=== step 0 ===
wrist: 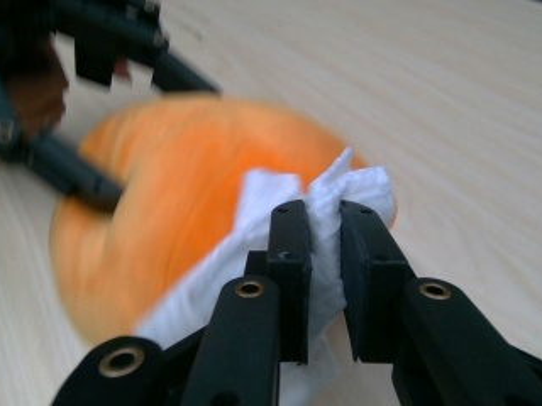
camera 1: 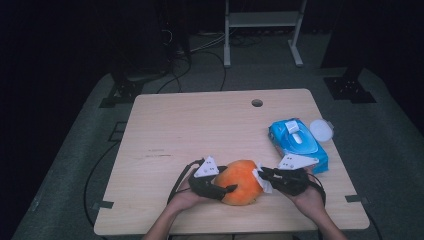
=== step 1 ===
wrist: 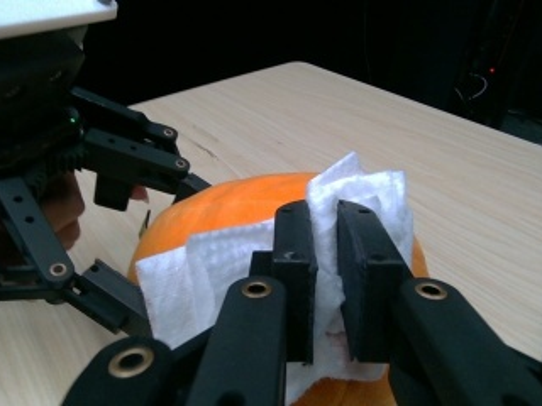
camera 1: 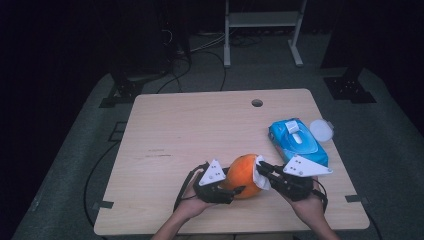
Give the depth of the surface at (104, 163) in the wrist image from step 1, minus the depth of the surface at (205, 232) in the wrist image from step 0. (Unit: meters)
0.077 m
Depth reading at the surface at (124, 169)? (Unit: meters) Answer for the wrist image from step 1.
0.188 m
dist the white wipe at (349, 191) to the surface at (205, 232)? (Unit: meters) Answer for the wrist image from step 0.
0.047 m
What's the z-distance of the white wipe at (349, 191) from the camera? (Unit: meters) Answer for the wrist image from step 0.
0.117 m
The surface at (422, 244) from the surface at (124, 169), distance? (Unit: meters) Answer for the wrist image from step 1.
0.253 m
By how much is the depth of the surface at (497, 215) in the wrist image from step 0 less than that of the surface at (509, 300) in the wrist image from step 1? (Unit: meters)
0.057 m
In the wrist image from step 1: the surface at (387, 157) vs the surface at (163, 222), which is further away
The surface at (387, 157)
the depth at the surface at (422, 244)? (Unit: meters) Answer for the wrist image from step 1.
0.321 m
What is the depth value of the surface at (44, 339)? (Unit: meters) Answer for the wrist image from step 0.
0.182 m
